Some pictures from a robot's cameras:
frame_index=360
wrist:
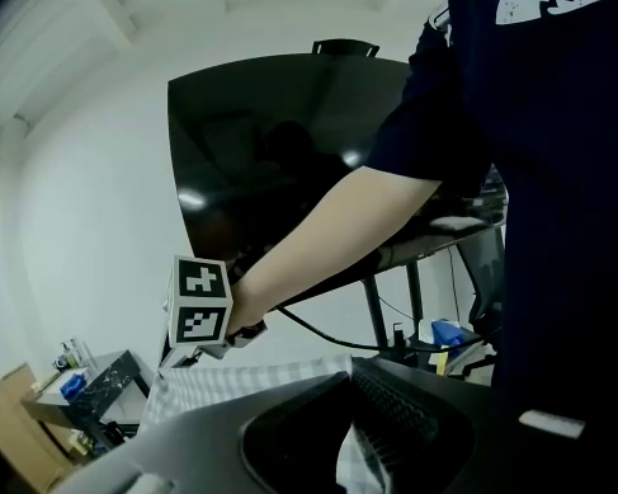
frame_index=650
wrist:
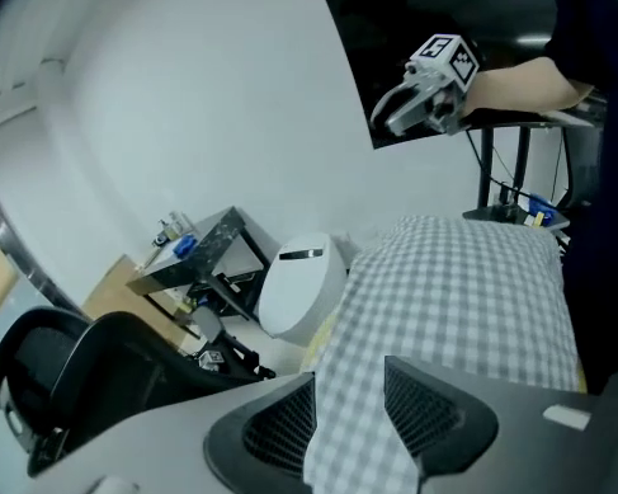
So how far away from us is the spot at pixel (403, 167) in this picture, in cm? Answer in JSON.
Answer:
{"answer_cm": 89.1}
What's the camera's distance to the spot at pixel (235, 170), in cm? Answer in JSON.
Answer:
{"answer_cm": 109.3}
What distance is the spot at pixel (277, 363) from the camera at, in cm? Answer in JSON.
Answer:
{"answer_cm": 117.1}
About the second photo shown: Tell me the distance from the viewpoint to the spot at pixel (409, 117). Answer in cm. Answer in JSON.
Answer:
{"answer_cm": 23.1}
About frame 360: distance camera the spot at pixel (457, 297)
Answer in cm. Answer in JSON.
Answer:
{"answer_cm": 102.4}
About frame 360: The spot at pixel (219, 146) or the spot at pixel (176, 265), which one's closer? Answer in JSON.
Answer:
{"answer": "spot at pixel (176, 265)"}
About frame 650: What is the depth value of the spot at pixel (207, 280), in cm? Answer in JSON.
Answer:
{"answer_cm": 96.9}
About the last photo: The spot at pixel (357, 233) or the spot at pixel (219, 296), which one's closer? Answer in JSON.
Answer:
{"answer": "spot at pixel (357, 233)"}
